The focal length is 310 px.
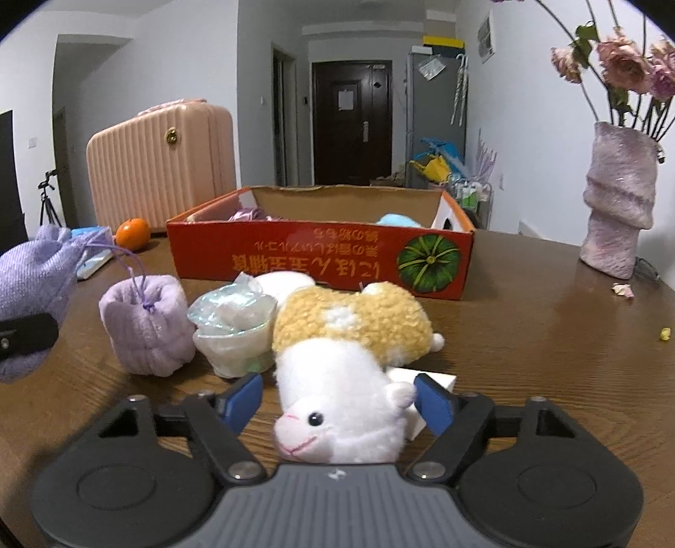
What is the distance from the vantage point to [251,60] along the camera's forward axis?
2228 millimetres

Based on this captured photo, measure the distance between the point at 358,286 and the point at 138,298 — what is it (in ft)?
0.65

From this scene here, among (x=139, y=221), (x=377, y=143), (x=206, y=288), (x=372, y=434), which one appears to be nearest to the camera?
(x=372, y=434)

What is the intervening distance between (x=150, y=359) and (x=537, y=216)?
1.37m

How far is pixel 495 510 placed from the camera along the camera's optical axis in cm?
4.1

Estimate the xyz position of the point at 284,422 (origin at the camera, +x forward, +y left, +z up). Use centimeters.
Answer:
(12.9, 2.3, -5.1)

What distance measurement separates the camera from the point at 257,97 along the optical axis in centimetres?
254.1

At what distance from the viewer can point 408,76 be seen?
224.5 centimetres

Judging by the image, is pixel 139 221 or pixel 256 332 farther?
pixel 139 221

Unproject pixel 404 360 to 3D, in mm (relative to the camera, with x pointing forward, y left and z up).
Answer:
(190, -41, -35)

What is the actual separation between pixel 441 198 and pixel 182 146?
1.375 feet

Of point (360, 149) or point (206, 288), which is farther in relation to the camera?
point (360, 149)

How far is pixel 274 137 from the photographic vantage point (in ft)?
10.28

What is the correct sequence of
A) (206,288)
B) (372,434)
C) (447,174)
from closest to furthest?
(372,434) < (206,288) < (447,174)

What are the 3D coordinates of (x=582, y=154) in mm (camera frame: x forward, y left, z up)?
(680, -768, 471)

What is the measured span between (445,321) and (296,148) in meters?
4.02

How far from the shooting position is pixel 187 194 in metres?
0.46

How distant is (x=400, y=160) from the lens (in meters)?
4.28

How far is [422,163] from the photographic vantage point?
2495mm

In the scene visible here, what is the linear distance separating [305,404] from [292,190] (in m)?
0.43

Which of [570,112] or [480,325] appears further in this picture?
[570,112]

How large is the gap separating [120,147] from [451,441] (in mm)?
640

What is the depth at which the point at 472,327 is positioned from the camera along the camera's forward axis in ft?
0.84
